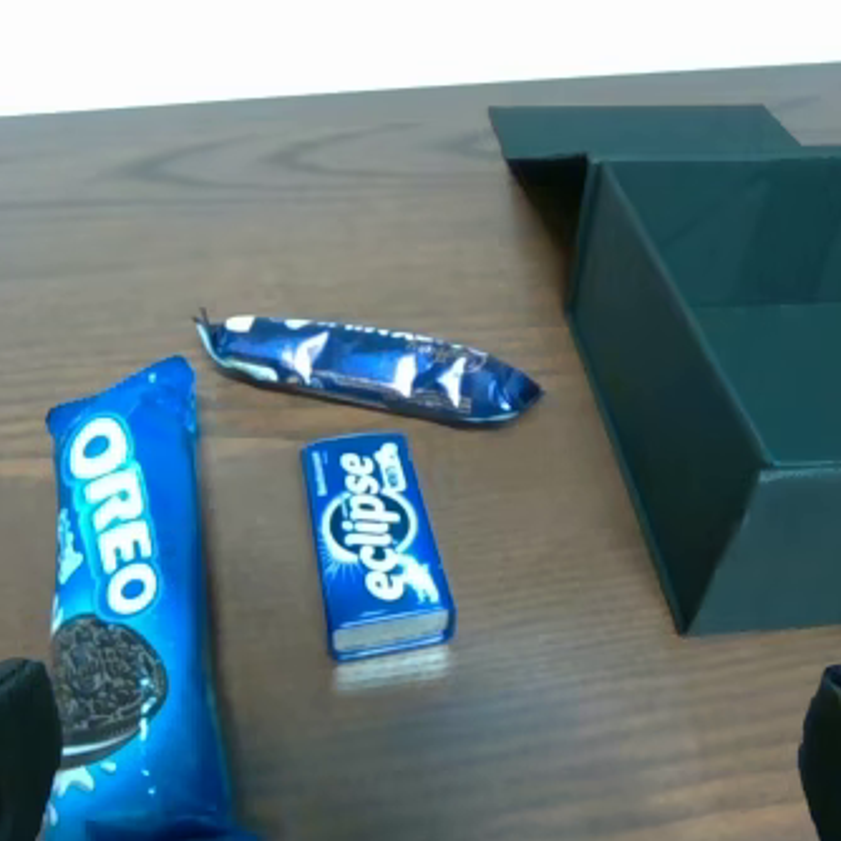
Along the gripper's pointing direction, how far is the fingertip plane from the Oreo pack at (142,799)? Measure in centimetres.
5.8cm
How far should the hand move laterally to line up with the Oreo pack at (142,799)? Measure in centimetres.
Left 6.4cm
